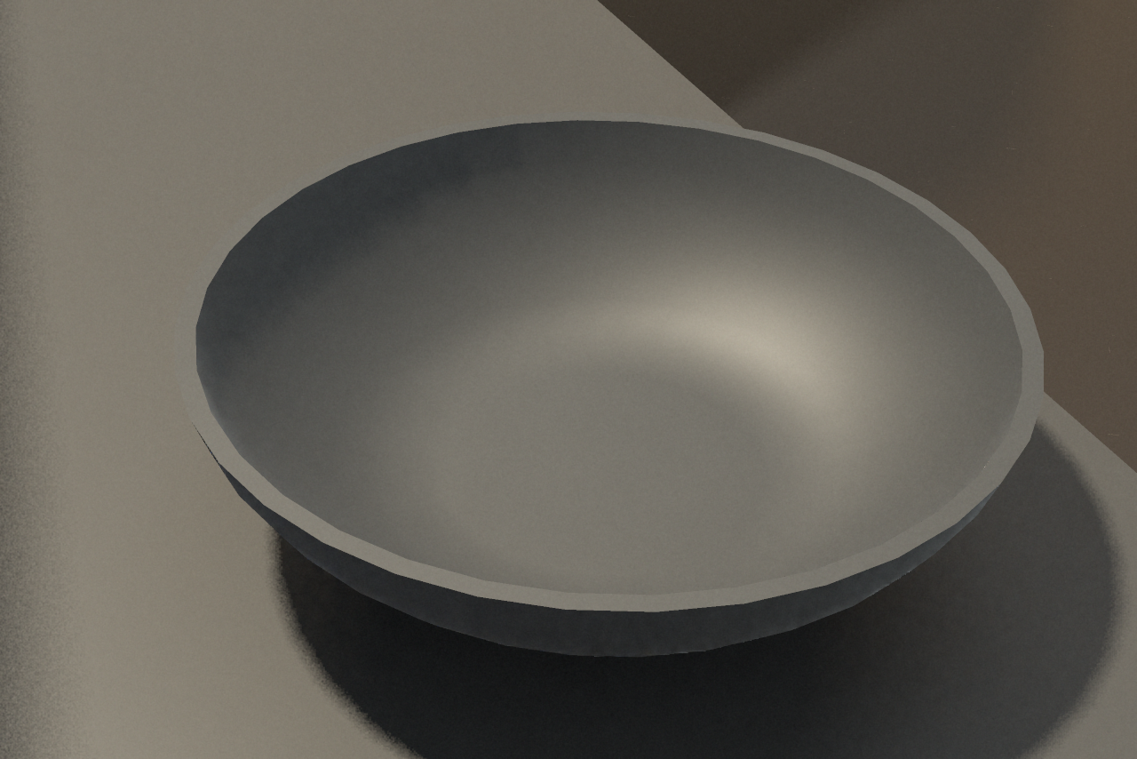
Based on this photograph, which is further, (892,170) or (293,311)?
(892,170)

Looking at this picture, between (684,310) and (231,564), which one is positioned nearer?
(231,564)

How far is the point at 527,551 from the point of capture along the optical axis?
28.8 centimetres

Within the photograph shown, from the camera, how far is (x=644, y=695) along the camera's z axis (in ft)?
0.889

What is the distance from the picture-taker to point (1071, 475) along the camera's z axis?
0.312m

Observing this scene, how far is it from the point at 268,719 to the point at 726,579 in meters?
0.067

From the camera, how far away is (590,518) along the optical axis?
0.295 m

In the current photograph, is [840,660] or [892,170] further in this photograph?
[892,170]

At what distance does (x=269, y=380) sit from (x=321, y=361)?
0.013m

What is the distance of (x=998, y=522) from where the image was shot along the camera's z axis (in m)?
0.302

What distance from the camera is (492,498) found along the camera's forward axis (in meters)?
0.298

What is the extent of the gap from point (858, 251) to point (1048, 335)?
5.425ft

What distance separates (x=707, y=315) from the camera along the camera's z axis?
33.2 centimetres

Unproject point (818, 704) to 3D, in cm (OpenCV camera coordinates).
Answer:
(3.4, 4.4, 27.0)

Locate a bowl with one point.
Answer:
(608, 379)

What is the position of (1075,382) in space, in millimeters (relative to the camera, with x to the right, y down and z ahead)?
(473, 3, 1862)

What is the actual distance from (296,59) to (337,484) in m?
0.152

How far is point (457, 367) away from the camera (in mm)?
324
